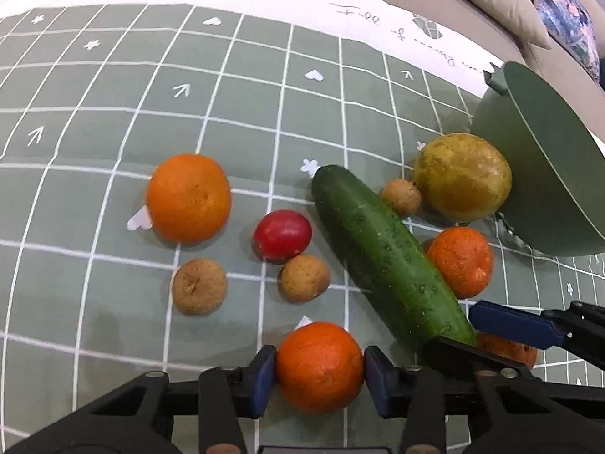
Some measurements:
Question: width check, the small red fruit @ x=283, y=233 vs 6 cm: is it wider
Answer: No.

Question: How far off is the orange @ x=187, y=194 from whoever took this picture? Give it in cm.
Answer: Somewhere near 14.3 cm.

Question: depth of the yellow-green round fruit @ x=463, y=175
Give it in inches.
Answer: 7.6 in from the camera.

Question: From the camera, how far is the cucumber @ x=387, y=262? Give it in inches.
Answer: 7.0 in or so.

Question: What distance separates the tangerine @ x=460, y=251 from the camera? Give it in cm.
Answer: About 19.3 cm from the camera.

